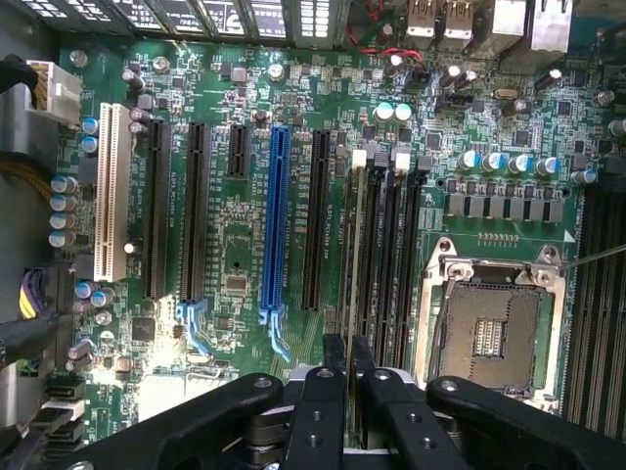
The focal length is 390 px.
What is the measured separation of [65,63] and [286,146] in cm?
12.0

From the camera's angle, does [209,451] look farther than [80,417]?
No

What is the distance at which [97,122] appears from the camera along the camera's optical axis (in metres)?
0.185

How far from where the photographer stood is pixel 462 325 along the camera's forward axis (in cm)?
20.0

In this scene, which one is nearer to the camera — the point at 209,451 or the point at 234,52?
the point at 209,451

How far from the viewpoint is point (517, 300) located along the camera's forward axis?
7.85 inches

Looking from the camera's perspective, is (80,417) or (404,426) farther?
(80,417)

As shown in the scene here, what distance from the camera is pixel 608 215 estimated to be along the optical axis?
19.5 cm

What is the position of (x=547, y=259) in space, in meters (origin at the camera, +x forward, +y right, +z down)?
(0.200, 0.123, 0.011)

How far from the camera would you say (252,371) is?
0.201 m

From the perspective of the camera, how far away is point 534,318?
0.657 ft

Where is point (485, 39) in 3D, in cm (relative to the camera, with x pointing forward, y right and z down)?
(17.4, 7.9, -9.1)

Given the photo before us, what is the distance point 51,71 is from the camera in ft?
0.554

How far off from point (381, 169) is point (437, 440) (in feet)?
0.426

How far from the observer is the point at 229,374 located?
0.659ft

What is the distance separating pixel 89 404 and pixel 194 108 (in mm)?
164

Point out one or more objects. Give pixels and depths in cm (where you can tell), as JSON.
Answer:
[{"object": "processor socket", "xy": [489, 333], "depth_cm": 20.1}, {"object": "ram", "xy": [353, 255]}, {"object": "white clip", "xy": [359, 157], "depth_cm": 17.8}]

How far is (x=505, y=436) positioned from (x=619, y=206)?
167 millimetres
